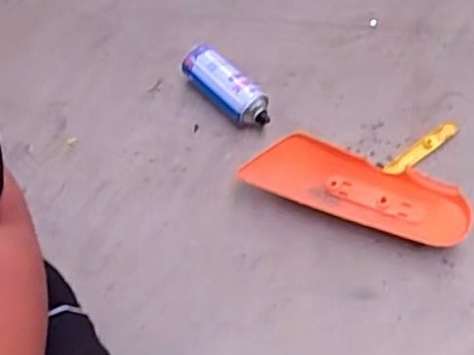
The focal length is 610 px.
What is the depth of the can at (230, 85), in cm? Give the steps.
Edge pixels: (189, 51), (268, 123)
Real size: about 17.2 cm
Size in pixels = sqrt((268 - 189)^2 + (123 - 51)^2) = 107 px
Depth = focal length * real size / size in pixels = 610 * 17.2 / 107 = 98.1 cm
